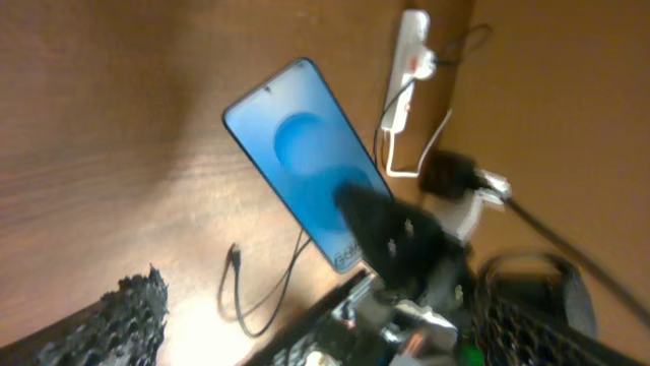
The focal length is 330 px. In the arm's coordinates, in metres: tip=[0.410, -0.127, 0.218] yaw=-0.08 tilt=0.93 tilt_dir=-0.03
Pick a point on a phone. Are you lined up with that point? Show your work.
Phone: pixel (287, 123)
Spot straight below the gripper: (52, 149)
Error right in the image ≈ 0.104 m
Error up in the image ≈ 0.016 m
Image right, in the arm's axes = (cos(yaw), sin(yaw)) = (cos(-0.08), sin(-0.08)) = (0.997, -0.080)
Image up, in the arm's axes = (-sin(yaw), cos(yaw)) = (0.080, 0.997)
Move = error right × image right + error up × image up = 0.104 × (0.997, -0.080) + 0.016 × (0.080, 0.997) = (0.105, 0.008) m
Goal = tip + move = (0.410, -0.127) + (0.105, 0.008) = (0.515, -0.119) m
Distance to move = √(0.105² + 0.008²) = 0.105 m
Lined up (within 0.02 m)? 0.105 ≥ 0.02, so no
